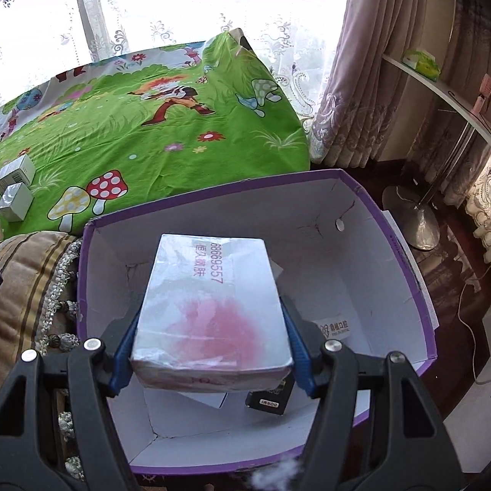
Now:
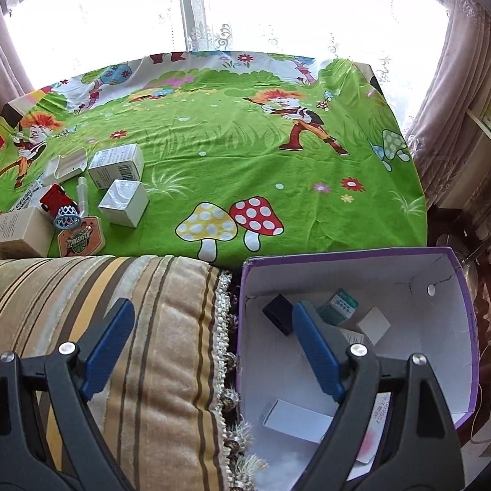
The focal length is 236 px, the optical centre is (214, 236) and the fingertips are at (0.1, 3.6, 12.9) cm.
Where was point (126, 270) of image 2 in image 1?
out of view
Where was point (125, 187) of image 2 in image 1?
[12, 189]
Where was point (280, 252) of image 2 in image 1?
[116, 209]
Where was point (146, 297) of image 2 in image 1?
[3, 257]
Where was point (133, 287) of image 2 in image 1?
out of view
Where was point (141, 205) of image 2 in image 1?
[26, 201]
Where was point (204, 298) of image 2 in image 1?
[48, 255]
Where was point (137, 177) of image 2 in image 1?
[27, 181]
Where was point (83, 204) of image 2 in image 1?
out of view
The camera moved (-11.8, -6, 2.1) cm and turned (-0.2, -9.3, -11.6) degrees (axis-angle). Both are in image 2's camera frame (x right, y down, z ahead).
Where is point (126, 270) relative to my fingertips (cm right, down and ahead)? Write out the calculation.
Match in image 1: out of view, so can't triangulate
Depth ≈ 17.7 cm
Right of the camera ≈ -7.0 cm
Down from the camera ≈ 2.8 cm
From the fingertips = (right, down, depth) - fingertips = (-7.0, 2.8, 17.7) - (0.1, 3.6, 12.9) = (-7.1, -0.8, 4.8) cm
Between the fingers? no
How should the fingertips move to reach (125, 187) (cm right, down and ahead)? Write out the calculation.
Match in image 1: (12, 189)
Lens distortion: too large to triangulate
Depth ≈ 25.0 cm
Right of the camera ≈ -10.2 cm
Down from the camera ≈ -5.5 cm
From the fingertips = (right, down, depth) - fingertips = (-10.2, -5.5, 25.0) - (0.1, 3.6, 12.9) = (-10.3, -9.1, 12.1) cm
Between the fingers? no
